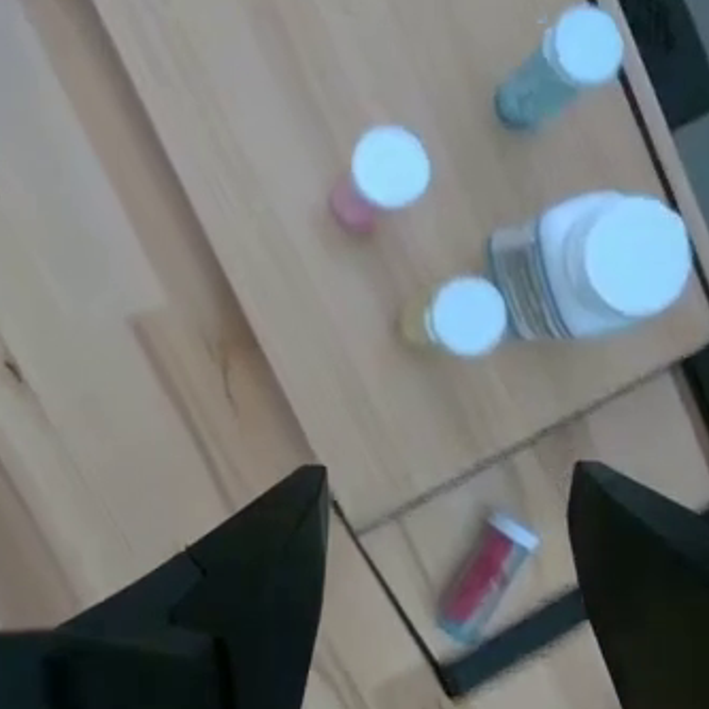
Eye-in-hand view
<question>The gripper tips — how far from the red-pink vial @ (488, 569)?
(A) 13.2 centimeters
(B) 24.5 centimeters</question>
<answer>B</answer>
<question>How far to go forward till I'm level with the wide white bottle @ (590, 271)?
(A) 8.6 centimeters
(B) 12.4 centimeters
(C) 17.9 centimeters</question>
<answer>B</answer>
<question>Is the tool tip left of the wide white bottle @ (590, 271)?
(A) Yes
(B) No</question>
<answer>A</answer>
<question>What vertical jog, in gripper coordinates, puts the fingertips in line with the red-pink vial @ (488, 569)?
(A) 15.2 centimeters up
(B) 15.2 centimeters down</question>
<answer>B</answer>
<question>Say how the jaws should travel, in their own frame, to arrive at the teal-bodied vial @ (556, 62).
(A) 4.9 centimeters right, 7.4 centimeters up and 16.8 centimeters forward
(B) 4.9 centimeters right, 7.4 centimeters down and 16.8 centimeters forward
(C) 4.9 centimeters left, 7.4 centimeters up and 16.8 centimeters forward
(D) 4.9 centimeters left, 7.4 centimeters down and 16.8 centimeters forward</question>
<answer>A</answer>
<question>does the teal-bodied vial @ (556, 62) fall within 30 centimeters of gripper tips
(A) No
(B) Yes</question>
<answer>B</answer>
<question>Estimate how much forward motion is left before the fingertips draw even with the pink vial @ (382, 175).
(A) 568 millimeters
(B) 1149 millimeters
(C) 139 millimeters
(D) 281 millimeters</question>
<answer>C</answer>
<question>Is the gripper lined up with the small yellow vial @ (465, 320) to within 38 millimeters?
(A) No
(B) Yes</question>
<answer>B</answer>
